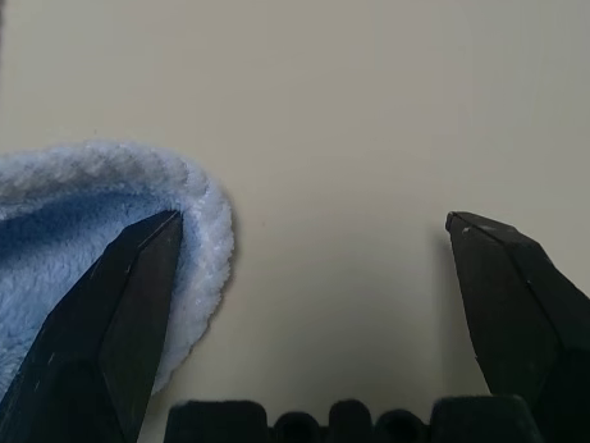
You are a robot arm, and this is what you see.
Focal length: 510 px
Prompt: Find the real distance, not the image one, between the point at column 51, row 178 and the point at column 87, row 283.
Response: Approx. 3cm.

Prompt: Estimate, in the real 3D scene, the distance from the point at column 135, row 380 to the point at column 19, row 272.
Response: Approx. 4cm.

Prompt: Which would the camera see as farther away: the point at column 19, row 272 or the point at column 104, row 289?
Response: The point at column 19, row 272.

